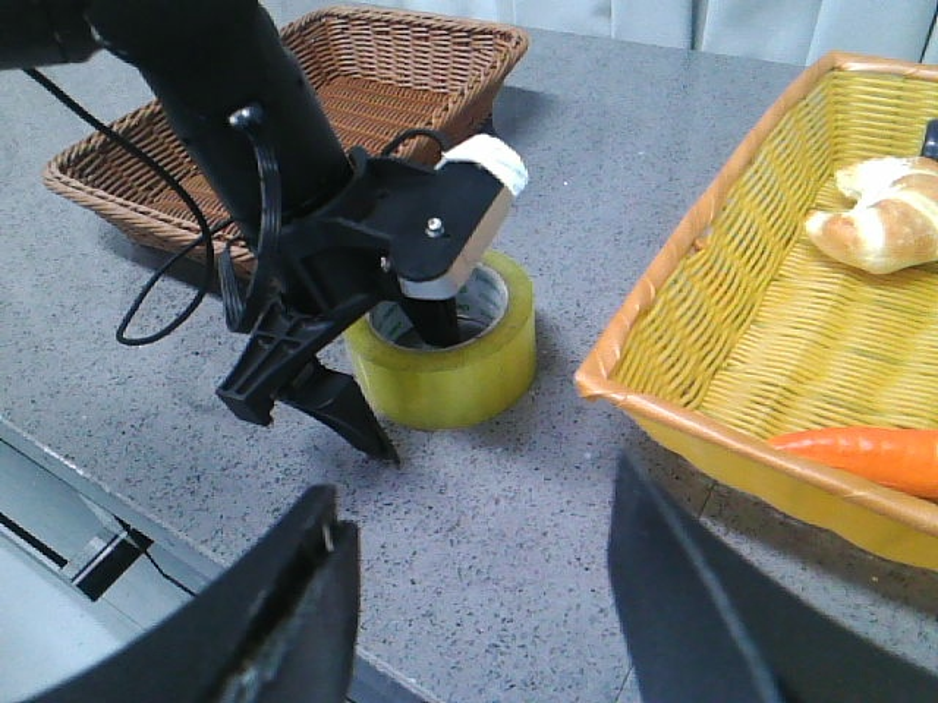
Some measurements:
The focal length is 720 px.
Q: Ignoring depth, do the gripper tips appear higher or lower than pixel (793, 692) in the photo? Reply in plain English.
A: In the photo, the gripper tips appear higher than pixel (793, 692).
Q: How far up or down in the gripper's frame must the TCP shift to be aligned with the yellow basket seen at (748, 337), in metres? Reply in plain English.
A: The TCP, moving up or down in the gripper's frame to center on the yellow basket seen at (748, 337), needs to go 0.076 metres down.
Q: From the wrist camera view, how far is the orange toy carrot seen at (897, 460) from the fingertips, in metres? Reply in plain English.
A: The straight-line distance between the gripper tips and the orange toy carrot seen at (897, 460) is 0.262 metres.
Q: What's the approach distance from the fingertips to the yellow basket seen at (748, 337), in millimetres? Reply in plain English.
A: The yellow basket seen at (748, 337) lies ahead of the gripper tips, along the gripper axis, by 289 millimetres.
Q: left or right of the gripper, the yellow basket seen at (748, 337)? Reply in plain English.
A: With respect to the fingers, the yellow basket seen at (748, 337) is located on the right.
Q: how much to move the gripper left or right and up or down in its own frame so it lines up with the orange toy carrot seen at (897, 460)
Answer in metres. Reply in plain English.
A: Aligning the claw with the orange toy carrot seen at (897, 460) in the gripper's own frame takes 0.178 metres to the right and 0.086 metres down.
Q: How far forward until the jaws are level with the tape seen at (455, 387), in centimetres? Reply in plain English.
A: In the pointing direction, the distance still to close between the jaws and the tape seen at (455, 387) is 24.7 centimetres.
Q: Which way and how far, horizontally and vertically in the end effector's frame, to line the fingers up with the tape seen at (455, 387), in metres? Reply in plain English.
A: The in-plane displacement from the gripper axis to the tape seen at (455, 387) amounts to 0.010 metres to the left and 0.088 metres down.
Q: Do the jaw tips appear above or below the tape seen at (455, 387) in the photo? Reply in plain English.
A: The jaw tips appear below the tape seen at (455, 387) in the photo.
